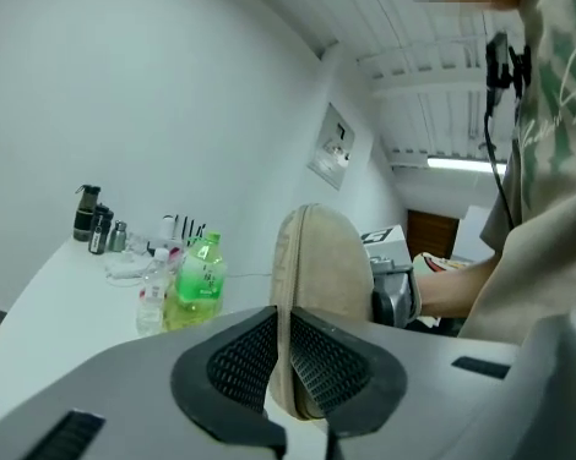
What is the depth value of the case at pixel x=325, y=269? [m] 0.118 m
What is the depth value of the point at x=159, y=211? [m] 0.895 m
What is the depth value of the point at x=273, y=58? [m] 1.052 m
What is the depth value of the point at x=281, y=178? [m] 1.319 m
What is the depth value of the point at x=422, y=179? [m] 3.002 m
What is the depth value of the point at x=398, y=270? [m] 0.175 m
